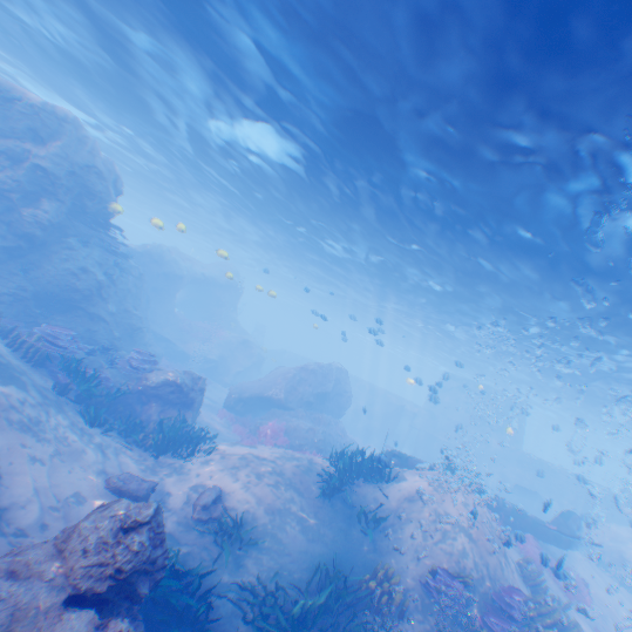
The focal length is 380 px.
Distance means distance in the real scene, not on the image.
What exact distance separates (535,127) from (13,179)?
17.2 m

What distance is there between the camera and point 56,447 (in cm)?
927

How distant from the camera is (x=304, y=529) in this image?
34.7 ft

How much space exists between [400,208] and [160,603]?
1470 cm

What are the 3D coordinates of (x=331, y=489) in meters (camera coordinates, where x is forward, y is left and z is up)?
(12.03, -0.52, -5.72)

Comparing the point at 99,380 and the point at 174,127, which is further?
the point at 174,127

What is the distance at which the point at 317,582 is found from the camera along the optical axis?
884cm

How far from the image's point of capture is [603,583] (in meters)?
18.0

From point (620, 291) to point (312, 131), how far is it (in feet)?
41.8

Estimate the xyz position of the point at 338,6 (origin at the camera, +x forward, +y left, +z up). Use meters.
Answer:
(8.69, -0.53, 6.85)

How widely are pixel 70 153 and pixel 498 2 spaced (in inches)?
623

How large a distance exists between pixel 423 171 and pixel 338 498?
444 inches

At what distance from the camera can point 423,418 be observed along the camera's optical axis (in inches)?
1453

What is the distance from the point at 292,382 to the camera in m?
23.5

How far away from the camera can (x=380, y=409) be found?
38.2 m

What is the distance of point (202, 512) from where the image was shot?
32.3 ft

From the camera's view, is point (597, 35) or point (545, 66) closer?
point (597, 35)

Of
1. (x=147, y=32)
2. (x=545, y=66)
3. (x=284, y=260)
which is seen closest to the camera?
(x=545, y=66)

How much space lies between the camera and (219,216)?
32.2m

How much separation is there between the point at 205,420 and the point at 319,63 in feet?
55.4

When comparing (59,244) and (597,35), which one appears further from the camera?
(59,244)

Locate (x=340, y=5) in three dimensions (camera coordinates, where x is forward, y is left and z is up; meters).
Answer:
(8.63, -0.58, 6.83)

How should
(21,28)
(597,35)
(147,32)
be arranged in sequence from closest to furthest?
(597,35) → (147,32) → (21,28)
